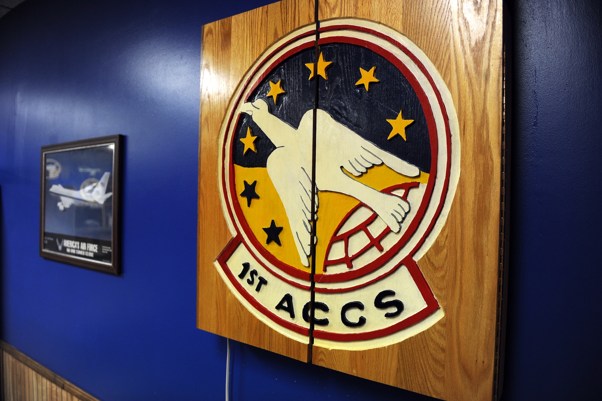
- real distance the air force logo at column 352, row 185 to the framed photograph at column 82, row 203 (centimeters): 137.8
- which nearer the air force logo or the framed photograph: air force logo
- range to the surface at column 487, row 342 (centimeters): 87.9
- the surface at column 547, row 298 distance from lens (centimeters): 92.4
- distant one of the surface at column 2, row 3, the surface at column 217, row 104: surface at column 2, row 3
